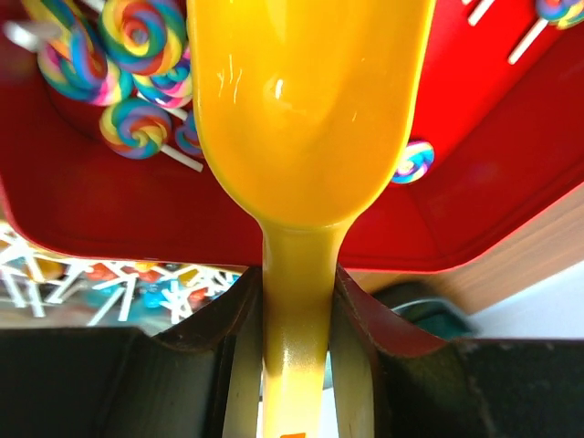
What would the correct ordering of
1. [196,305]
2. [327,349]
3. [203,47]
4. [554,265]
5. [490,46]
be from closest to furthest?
[203,47]
[327,349]
[490,46]
[196,305]
[554,265]

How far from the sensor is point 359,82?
0.330 ft

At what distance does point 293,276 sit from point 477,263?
0.275 meters

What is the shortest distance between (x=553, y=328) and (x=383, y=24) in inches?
17.19

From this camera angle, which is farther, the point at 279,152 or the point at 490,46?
the point at 490,46

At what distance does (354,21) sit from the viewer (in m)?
0.094

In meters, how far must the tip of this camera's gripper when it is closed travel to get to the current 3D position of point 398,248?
0.060

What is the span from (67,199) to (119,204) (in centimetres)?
1.7

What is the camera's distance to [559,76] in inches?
5.88

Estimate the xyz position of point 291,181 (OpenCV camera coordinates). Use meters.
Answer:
(-0.002, -0.012, 0.102)

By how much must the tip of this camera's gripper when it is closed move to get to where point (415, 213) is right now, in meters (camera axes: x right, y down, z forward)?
(0.067, -0.024, 0.053)

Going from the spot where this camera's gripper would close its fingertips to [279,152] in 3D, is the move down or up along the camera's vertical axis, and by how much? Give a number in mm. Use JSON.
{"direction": "up", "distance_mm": 38}

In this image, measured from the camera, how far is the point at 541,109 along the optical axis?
15.5 cm

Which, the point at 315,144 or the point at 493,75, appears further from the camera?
the point at 493,75

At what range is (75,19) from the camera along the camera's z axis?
0.102m

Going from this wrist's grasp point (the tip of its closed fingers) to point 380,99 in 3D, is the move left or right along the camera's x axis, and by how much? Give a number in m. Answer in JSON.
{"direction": "right", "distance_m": 0.024}

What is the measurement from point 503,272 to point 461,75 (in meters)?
0.269

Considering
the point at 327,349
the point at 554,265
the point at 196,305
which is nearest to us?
the point at 327,349

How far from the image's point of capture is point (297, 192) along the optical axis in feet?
0.333

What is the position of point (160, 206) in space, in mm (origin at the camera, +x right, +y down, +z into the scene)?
(-56, -7, 144)

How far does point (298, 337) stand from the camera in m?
0.113

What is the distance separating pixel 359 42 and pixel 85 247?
0.350 feet

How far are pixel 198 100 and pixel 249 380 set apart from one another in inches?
2.95

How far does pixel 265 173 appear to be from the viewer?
101 millimetres

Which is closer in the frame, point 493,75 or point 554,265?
point 493,75

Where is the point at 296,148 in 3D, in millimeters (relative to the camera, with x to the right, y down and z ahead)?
(-1, -22, 104)

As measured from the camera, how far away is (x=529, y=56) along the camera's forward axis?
6.06 inches
